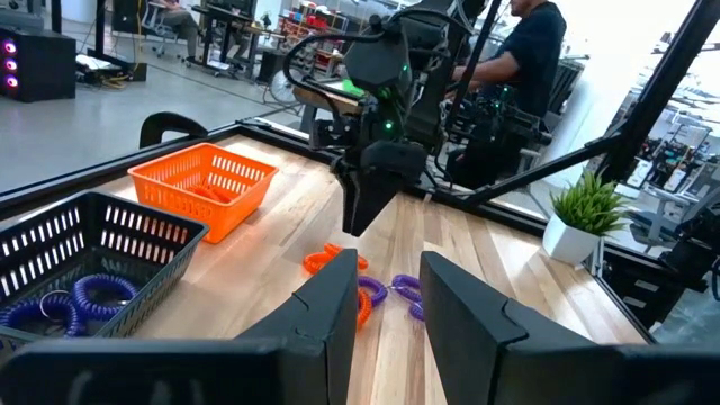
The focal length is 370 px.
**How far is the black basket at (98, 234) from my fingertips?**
33.7 centimetres

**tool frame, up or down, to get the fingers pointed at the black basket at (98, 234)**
down

